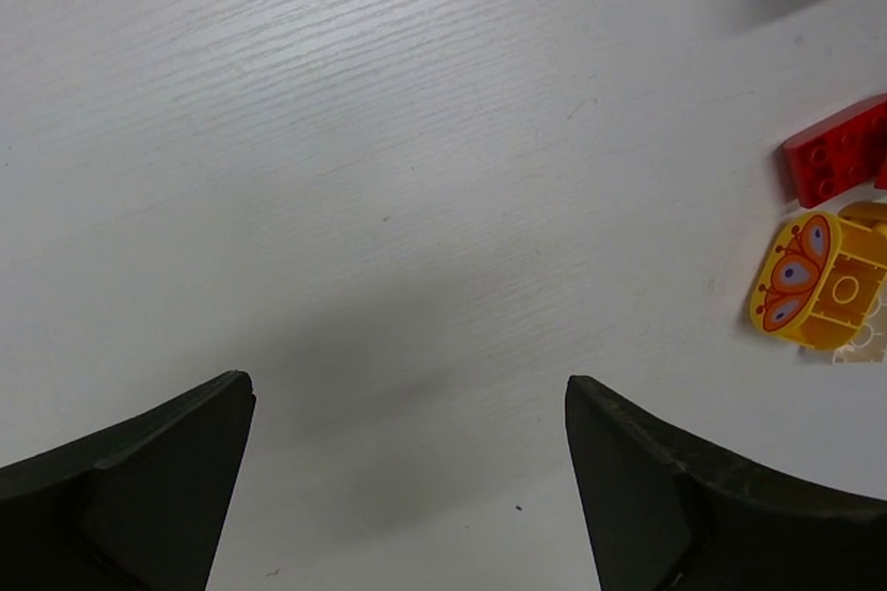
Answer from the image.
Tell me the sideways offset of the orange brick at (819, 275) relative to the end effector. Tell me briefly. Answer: I'd say 185 mm to the right.
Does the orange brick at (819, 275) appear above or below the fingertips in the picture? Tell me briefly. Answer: The orange brick at (819, 275) appears above the fingertips in the picture.
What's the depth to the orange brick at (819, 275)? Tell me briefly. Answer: The camera is 260 mm from the orange brick at (819, 275).
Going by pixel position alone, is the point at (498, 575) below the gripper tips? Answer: Yes.
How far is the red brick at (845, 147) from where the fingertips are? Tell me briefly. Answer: Around 253 mm, I'd say.
